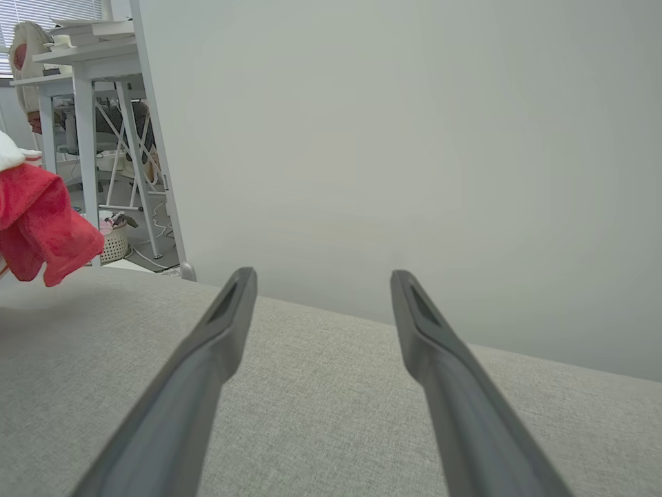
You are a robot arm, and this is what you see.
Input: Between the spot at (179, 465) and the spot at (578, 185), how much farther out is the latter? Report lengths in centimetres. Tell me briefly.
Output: Roughly 36.3 cm farther from the camera.
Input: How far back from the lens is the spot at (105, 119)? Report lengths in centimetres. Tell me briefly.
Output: Maybe 207.0 cm.
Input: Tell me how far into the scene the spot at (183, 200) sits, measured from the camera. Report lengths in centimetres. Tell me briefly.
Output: Looks like 73.2 cm.
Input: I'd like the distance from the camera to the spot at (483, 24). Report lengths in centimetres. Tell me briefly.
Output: Looks like 39.9 cm.
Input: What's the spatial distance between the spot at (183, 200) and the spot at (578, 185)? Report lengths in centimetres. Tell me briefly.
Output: Roughly 70.1 cm.
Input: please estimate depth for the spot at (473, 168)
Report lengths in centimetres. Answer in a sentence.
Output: It's roughly 46.2 cm from the lens.
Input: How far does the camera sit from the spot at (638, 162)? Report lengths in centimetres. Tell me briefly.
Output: Approximately 38.7 cm.
